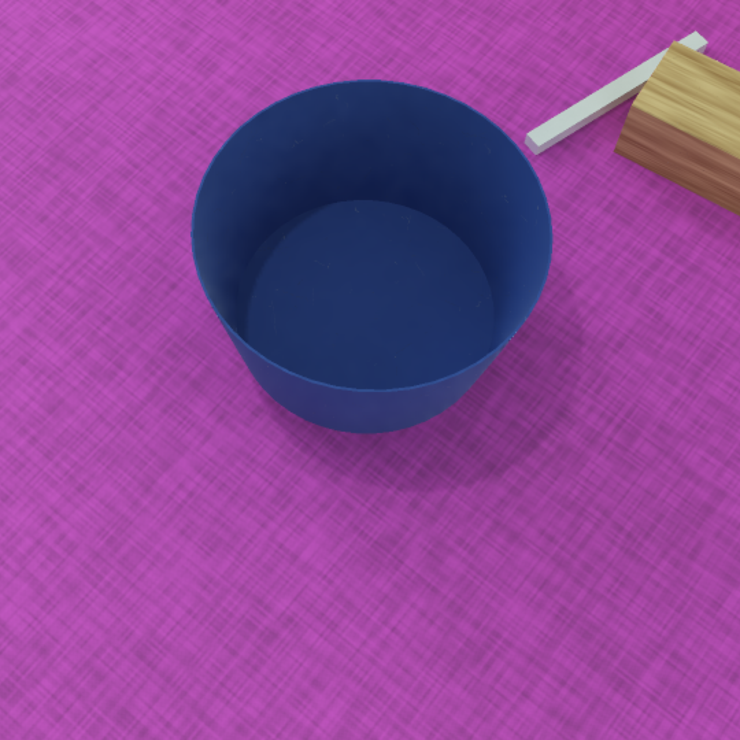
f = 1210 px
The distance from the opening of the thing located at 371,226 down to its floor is 10 cm.
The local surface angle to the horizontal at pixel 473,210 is 80°.
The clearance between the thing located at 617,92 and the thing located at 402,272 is 8 cm.
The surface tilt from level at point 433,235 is 0°.
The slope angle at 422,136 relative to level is 81°.
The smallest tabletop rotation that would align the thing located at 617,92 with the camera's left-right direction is 36°.
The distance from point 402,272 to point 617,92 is 19 cm.
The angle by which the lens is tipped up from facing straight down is 24°.
